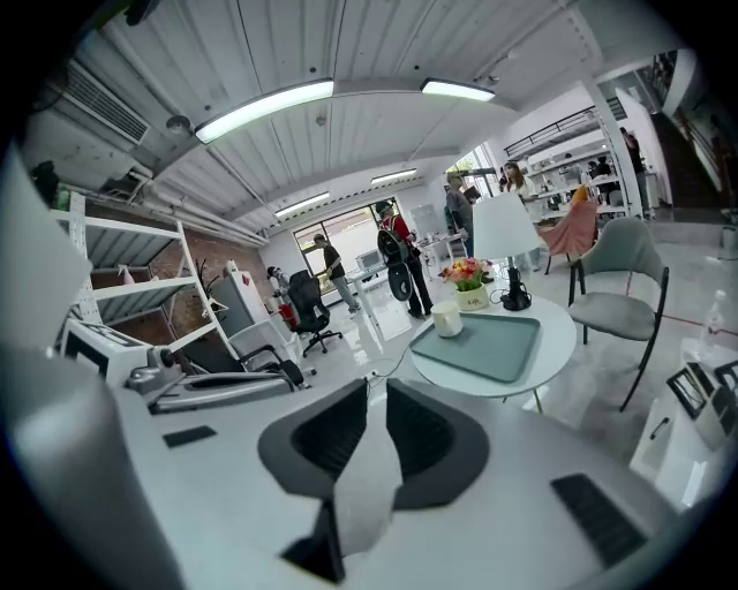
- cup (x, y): (447, 319)
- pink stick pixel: No pink stick in view
